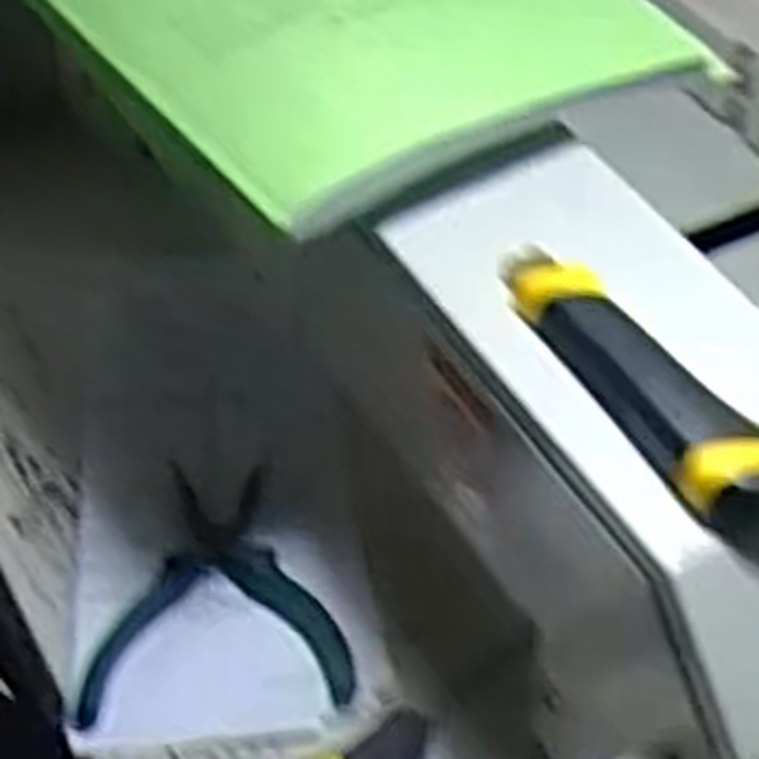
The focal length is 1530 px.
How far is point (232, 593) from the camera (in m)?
0.68
